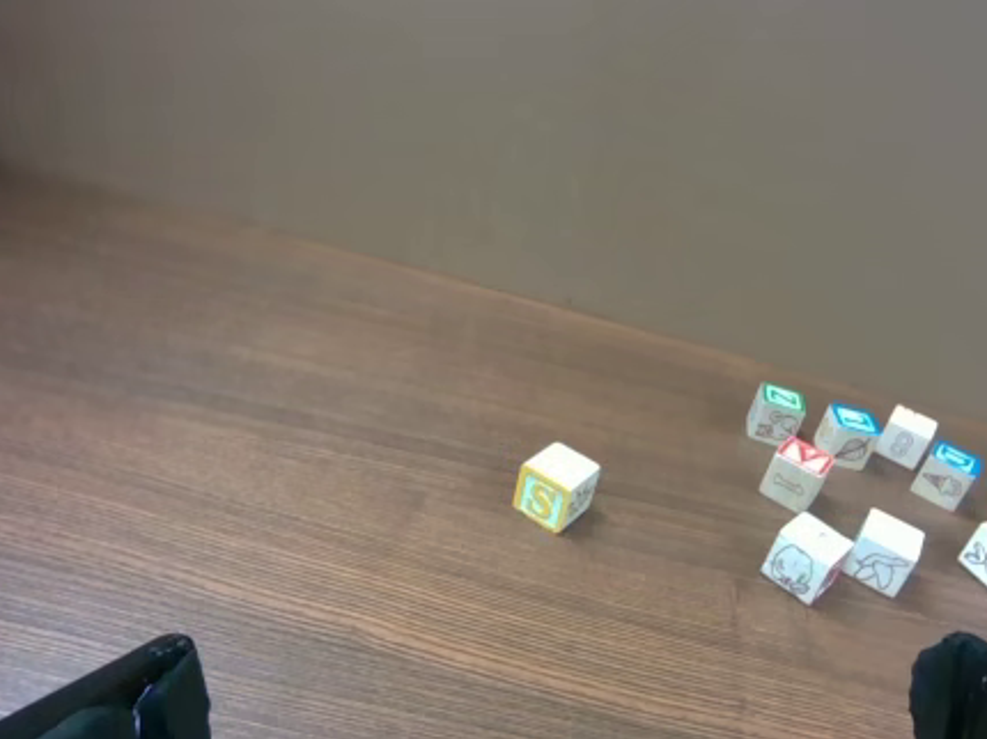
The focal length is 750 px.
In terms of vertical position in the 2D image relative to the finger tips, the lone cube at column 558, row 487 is further up.
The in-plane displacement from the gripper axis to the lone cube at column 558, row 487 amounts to 1 centimeter left and 12 centimeters down.
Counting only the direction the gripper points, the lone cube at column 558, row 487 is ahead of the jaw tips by 24 centimeters.
